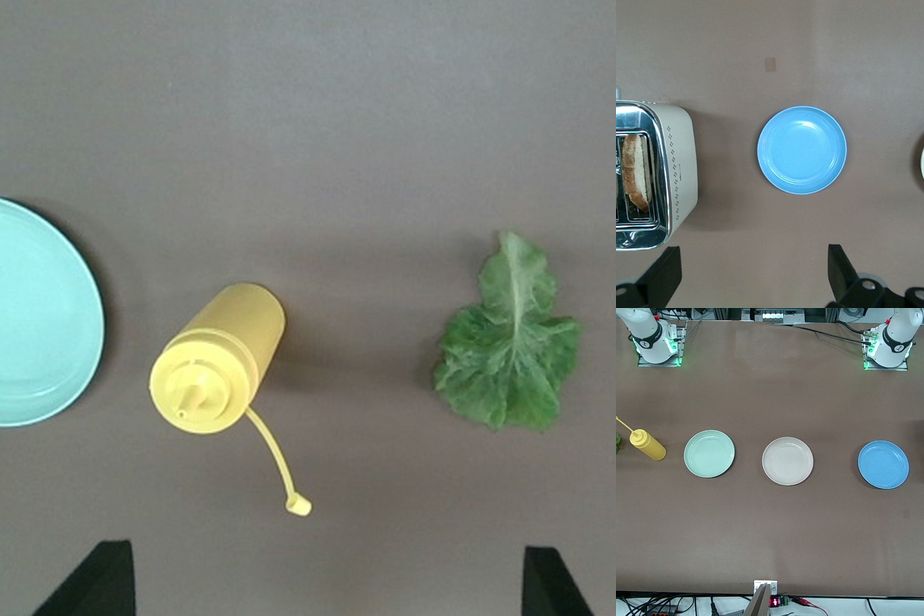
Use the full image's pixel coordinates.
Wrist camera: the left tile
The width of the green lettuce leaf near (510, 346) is 10.9 cm.
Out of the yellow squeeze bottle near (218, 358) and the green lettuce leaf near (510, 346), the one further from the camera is the green lettuce leaf.
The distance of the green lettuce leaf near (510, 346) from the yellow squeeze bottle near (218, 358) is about 25.1 cm.
